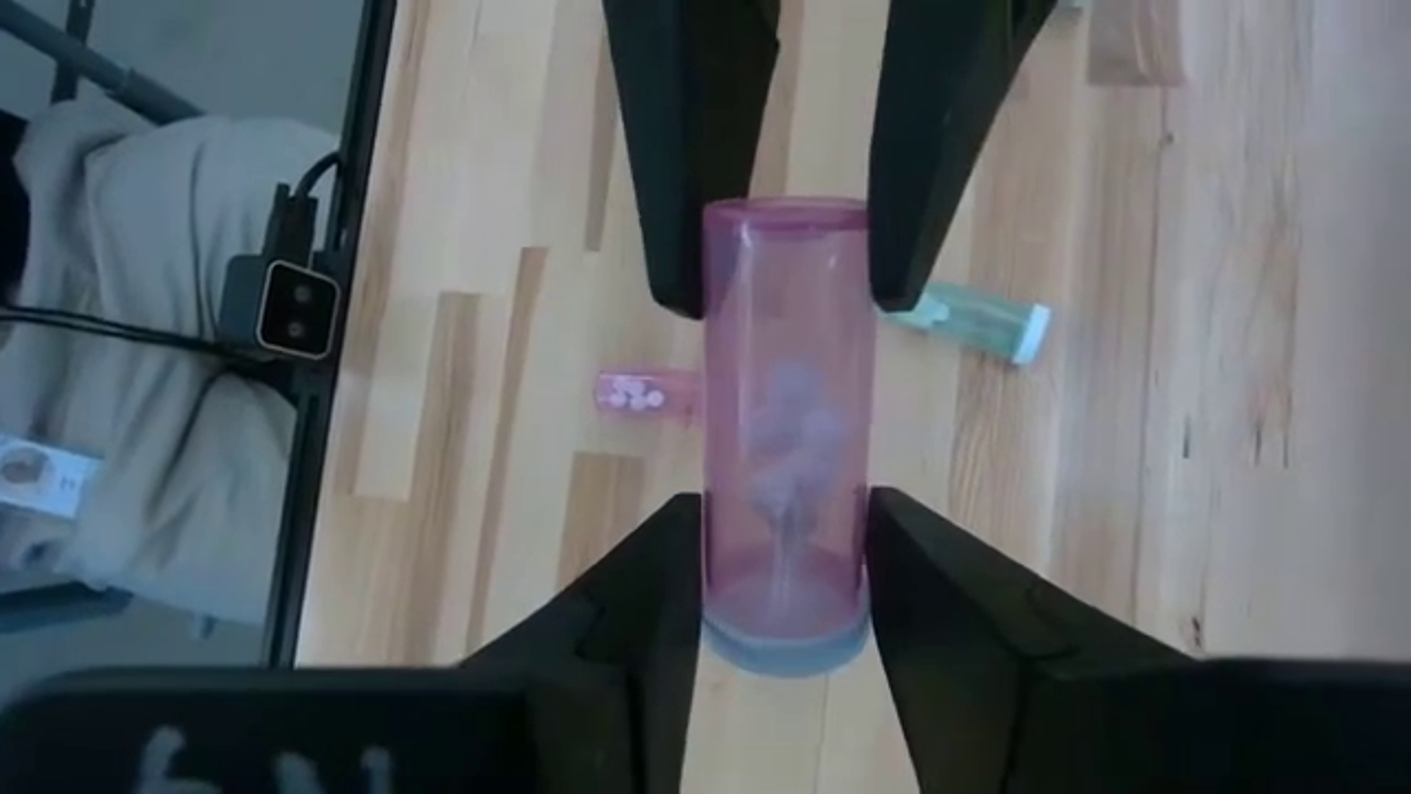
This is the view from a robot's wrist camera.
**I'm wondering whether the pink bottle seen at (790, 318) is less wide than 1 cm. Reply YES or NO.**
NO

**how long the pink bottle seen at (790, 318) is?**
around 6.1 cm

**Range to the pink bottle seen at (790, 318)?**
The camera is 8.7 cm from the pink bottle seen at (790, 318).

